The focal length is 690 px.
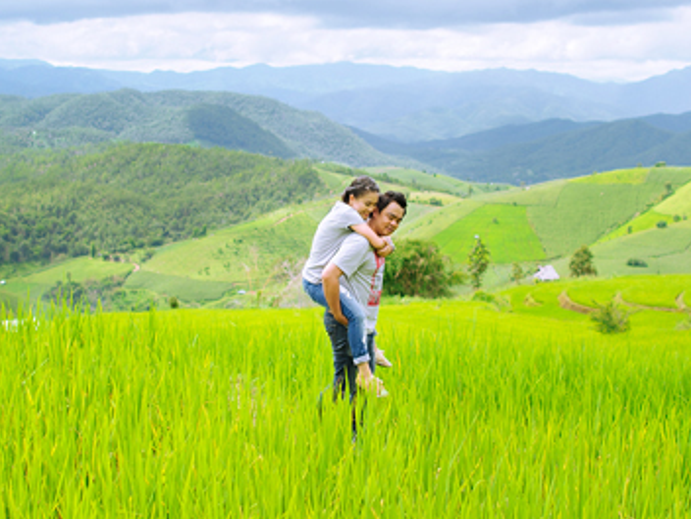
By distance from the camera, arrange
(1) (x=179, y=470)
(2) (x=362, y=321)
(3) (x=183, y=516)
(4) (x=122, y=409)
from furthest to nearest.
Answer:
1. (2) (x=362, y=321)
2. (4) (x=122, y=409)
3. (1) (x=179, y=470)
4. (3) (x=183, y=516)

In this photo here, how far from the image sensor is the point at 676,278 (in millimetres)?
76011

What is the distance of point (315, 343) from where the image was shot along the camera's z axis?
24.9 ft

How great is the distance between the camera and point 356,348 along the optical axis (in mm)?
5254

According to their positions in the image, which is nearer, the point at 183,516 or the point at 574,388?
the point at 183,516

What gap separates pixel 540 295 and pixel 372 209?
6573 cm

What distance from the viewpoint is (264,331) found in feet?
28.2

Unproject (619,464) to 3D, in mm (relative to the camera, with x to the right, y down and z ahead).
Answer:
(1505, 1122, 3803)

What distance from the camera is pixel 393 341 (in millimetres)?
8284

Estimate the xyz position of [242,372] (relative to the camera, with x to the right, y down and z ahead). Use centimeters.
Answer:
(-86, 96, 598)

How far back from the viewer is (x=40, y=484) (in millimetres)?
3273

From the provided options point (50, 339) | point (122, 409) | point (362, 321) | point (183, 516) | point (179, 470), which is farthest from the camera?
point (50, 339)

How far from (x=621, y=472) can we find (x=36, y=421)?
10.5 ft

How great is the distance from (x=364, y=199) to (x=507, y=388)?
1.95 m

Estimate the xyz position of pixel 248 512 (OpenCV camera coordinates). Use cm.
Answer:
(-42, 110, 309)

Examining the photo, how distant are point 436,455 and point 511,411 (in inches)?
55.8

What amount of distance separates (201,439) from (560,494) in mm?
1866

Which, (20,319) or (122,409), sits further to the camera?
(20,319)

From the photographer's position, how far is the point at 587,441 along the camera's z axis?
4253mm

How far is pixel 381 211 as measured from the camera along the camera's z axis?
18.4ft

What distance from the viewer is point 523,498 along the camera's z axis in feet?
10.5

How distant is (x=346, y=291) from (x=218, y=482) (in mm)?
2237
